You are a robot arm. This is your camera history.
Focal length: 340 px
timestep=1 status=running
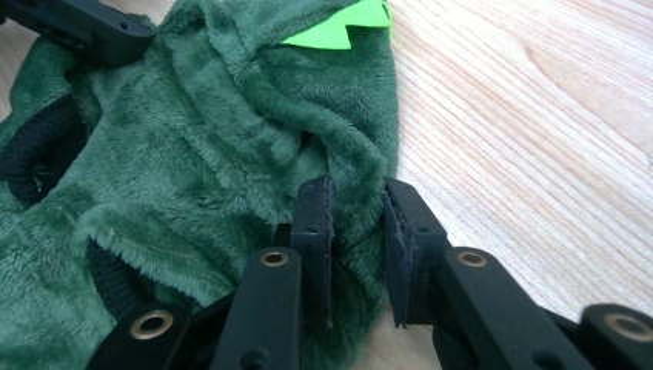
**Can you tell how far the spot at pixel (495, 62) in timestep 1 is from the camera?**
5.1 in

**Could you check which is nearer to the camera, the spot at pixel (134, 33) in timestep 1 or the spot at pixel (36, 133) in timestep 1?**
the spot at pixel (36, 133) in timestep 1

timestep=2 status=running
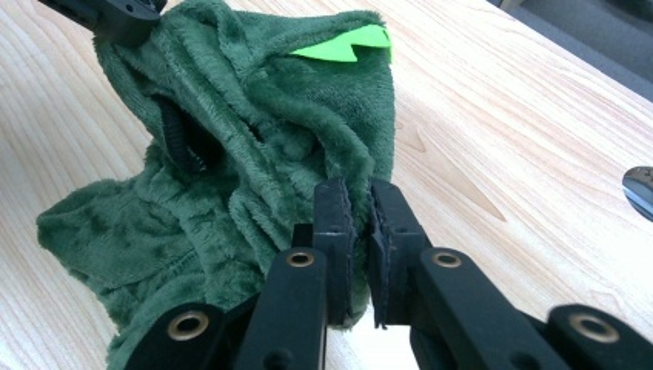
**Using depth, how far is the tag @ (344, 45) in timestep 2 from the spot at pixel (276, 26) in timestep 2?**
1.3 in

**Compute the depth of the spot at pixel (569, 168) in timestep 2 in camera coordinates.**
9.7 in

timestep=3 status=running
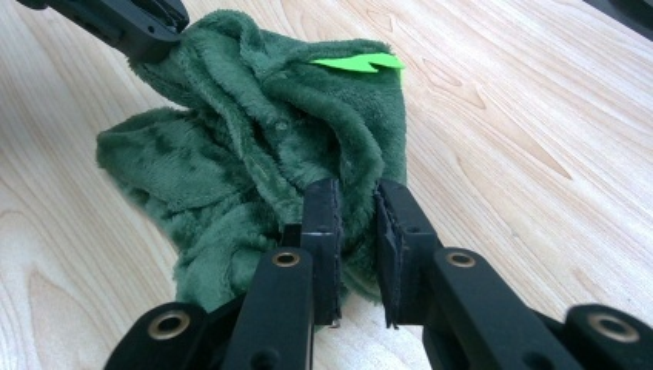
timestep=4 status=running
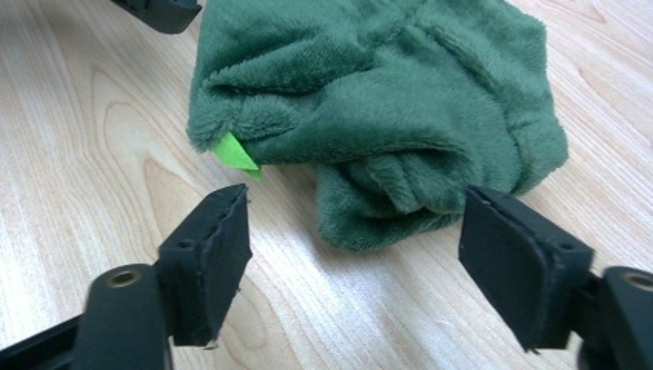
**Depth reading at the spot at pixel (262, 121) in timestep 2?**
4.7 in

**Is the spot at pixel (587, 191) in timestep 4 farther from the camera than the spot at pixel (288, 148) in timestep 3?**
yes

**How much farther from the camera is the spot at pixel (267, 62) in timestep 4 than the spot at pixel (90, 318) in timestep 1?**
1.5 in

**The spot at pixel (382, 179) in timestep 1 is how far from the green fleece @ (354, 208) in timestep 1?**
0.4 in

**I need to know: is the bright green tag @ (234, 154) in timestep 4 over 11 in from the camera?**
no

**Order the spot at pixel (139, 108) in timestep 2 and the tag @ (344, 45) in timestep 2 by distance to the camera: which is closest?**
the tag @ (344, 45) in timestep 2

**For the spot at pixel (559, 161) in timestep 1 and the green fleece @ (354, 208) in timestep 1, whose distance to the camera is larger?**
the spot at pixel (559, 161) in timestep 1

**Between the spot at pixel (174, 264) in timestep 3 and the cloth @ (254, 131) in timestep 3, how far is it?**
3.5 in

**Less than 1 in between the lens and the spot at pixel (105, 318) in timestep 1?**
no

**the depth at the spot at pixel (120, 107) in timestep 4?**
6.8 in

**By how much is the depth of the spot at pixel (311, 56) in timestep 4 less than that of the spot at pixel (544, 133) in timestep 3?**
4.5 in

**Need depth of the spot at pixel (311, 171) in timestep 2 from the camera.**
4.6 in

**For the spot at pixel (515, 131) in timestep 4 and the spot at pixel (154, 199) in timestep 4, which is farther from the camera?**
the spot at pixel (154, 199) in timestep 4

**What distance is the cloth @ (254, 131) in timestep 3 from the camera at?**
5.2 in

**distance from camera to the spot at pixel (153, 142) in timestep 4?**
6.5 in

